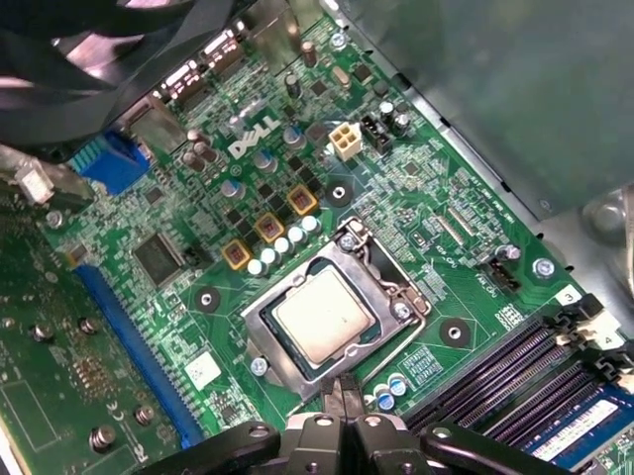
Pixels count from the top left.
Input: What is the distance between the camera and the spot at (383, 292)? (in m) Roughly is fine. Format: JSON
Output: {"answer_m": 0.15}
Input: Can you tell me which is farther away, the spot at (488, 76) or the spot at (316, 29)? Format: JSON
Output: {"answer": "spot at (316, 29)"}
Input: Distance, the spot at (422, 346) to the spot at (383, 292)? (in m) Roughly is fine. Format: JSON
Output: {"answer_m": 0.03}
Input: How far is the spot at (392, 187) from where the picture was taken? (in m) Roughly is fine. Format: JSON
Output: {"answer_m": 0.16}
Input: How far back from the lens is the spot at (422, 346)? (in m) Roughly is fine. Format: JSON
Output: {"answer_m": 0.15}
